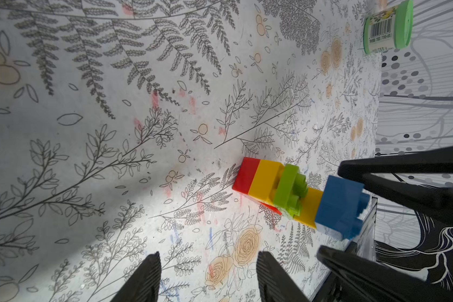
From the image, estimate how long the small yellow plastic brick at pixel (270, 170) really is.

0.032 meters

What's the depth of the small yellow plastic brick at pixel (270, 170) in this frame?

0.147 meters

